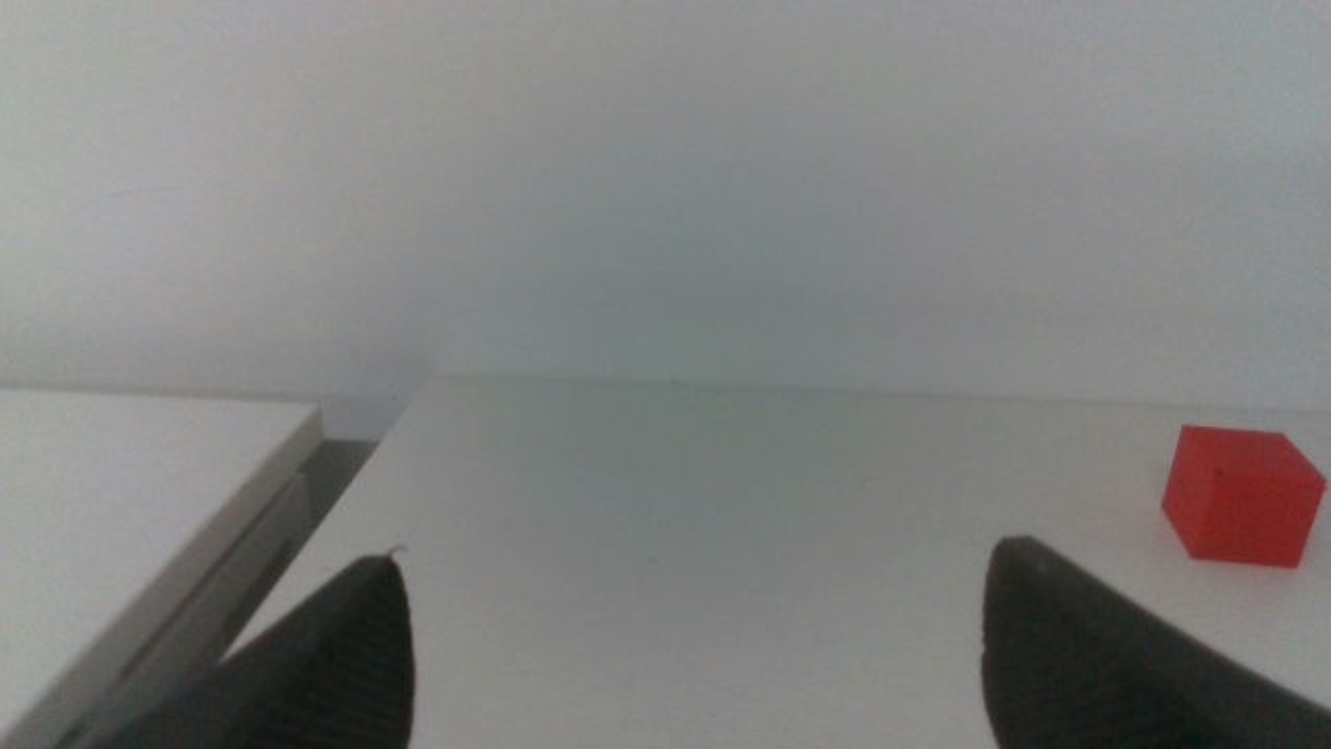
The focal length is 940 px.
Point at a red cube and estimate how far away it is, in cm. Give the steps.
Pixel: (1242, 496)
Endpoints: (1237, 562), (1250, 432)
Apparent span = √((1250 − 1237)² + (562 − 432)²) = 131 px
True span ≈ 7.0 cm
Distance = focal length × true span ÷ apparent span = 940 × 7.0 ÷ 131 = 50.2 cm
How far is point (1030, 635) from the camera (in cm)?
10.5
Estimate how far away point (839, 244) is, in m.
0.62
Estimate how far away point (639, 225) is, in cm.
62.3
